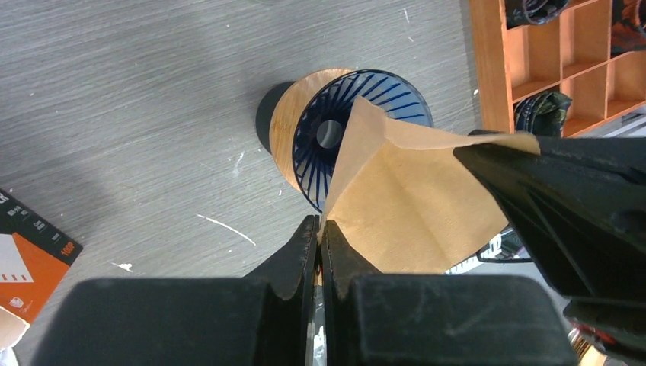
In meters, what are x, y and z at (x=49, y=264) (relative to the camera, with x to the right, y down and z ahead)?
(-0.242, 0.070, 0.289)

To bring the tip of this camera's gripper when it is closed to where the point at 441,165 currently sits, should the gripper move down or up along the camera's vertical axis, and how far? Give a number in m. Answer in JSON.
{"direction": "up", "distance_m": 0.028}

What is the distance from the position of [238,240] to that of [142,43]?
232mm

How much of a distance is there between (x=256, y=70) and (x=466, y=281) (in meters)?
0.35

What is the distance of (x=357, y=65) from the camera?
1.263 feet

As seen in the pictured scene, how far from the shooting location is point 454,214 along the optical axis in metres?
0.17

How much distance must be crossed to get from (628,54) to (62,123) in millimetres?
723

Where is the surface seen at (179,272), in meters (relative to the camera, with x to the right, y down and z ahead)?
(-0.170, 0.103, 0.388)

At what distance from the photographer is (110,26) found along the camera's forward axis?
30.0 cm

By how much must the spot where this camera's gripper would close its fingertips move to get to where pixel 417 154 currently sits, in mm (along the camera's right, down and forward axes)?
(47, -32, 6)

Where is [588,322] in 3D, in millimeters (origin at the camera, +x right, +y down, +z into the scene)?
(98, 51, 120)

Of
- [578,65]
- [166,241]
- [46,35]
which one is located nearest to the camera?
[46,35]

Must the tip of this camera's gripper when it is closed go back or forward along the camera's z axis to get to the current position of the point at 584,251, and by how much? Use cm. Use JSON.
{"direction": "back", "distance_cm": 2.6}

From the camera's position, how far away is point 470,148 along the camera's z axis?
0.15 m

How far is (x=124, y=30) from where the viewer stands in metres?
0.30

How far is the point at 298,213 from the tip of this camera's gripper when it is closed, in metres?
0.27

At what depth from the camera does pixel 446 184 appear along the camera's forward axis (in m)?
0.16

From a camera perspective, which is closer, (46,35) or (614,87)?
(46,35)

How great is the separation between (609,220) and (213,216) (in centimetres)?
35.7

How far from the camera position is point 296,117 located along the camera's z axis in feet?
0.66

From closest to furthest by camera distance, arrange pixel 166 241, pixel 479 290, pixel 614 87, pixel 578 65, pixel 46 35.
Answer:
1. pixel 479 290
2. pixel 46 35
3. pixel 166 241
4. pixel 578 65
5. pixel 614 87

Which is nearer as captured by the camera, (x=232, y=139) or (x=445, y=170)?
(x=445, y=170)

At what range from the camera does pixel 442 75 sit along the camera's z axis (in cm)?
42.5

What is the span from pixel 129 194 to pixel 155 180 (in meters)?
0.03

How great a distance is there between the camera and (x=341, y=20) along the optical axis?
0.36 meters

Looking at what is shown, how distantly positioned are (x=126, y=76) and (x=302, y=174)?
234 millimetres

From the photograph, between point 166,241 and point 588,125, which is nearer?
point 166,241
